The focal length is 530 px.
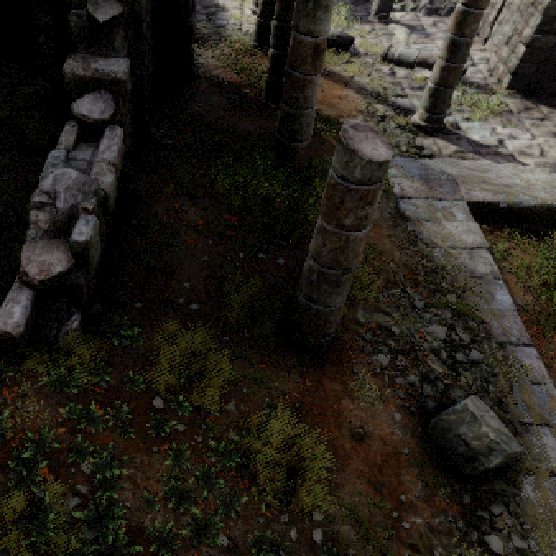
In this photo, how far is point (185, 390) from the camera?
16.7 feet

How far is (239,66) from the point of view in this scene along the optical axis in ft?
41.4

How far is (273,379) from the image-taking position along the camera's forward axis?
5625 millimetres

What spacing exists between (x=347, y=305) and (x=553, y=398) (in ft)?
9.14

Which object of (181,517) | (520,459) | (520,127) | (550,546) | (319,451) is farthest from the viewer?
(520,127)

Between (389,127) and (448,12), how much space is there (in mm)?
9093

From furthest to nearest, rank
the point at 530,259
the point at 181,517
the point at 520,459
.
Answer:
the point at 530,259
the point at 520,459
the point at 181,517

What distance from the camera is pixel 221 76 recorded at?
1214cm

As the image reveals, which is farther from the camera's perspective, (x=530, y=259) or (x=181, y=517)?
(x=530, y=259)

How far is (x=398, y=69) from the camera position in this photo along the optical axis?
1481cm

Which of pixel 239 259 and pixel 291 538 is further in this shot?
pixel 239 259

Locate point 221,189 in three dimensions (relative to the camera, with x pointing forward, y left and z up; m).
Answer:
(7.45, 0.84, 1.22)

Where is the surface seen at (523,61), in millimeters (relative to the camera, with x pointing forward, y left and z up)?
(14117, -6082, 5383)

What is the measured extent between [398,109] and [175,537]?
1130cm

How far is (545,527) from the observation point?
5.49 m

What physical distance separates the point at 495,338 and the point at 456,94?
26.2ft

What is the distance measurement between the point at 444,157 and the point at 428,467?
761 cm

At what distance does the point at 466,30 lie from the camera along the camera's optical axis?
1073 cm

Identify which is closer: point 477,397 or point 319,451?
point 319,451

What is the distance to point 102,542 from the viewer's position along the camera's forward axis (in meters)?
3.85

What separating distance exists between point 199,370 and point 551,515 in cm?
395

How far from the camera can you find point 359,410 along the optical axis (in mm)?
5784

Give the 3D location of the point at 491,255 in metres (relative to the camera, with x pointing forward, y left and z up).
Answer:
(8.82, -3.36, 0.33)
